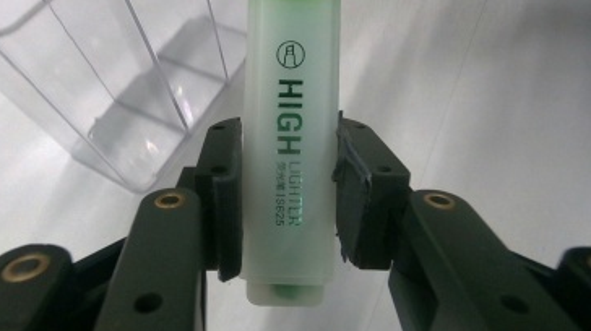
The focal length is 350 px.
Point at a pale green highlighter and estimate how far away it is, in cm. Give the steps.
Pixel: (293, 31)
Endpoints: (243, 145), (334, 146)
Apparent span = √((334 - 243)² + (146 - 145)²) = 91 px
Real span ≈ 2.1 cm
Depth = focal length · real span / apparent span = 350 · 2.1 / 91 = 8.1 cm
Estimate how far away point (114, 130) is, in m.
0.149
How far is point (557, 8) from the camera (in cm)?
21.8
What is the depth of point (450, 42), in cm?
21.1
